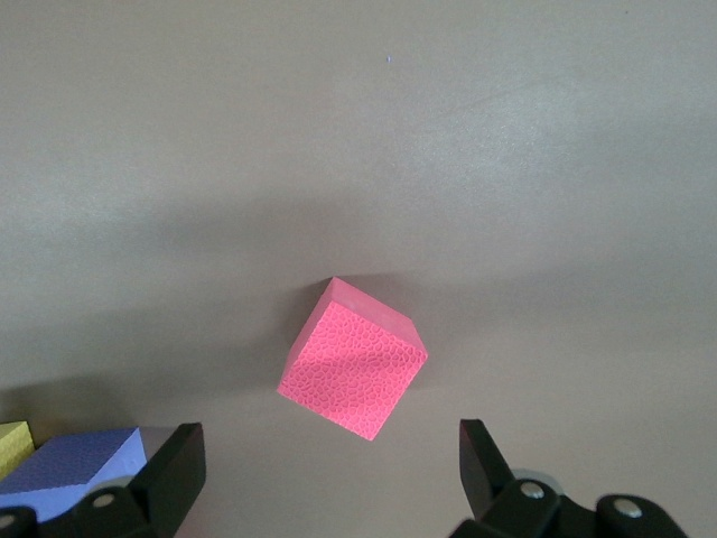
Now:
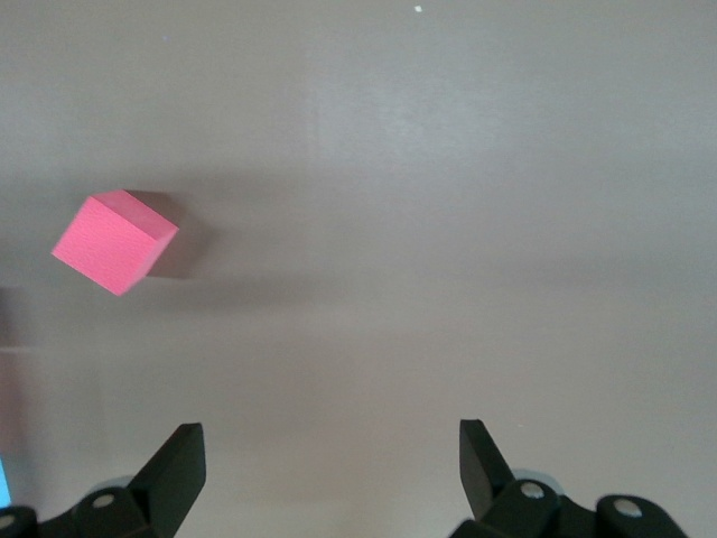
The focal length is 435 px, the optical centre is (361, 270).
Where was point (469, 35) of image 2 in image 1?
out of view
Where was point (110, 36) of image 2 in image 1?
[314, 69]
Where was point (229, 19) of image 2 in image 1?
[473, 21]
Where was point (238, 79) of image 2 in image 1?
[487, 102]
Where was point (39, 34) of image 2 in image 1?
[224, 82]
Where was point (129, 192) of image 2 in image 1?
[346, 280]
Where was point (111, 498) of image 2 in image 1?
on the gripper
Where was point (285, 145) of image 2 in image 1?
[553, 185]
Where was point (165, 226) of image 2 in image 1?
[405, 323]
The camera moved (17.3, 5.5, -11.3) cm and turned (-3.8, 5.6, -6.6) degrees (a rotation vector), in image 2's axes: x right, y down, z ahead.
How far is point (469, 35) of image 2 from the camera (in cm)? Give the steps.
Match in image 1: out of view, so can't triangulate
Depth ~ 39.1 cm
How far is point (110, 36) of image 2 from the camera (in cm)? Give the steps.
Match in image 1: (314, 69)
Lens distortion: small
Without the rotation = (314, 69) rotated by (3.8, -5.6, 6.6) degrees = (295, 23)
Disparity in x = 295 - 110 = 185 px
Pixels from centre = 295 - 361 = -66 px
Depth = (focal length * move right - pixels from centre * move ahead) / disparity = (435 * 17.3 - (-66) * (-11.3)) / 185 = (7525.5 - 745.8) / 185 = 6779.7 / 185 = 36.6 cm
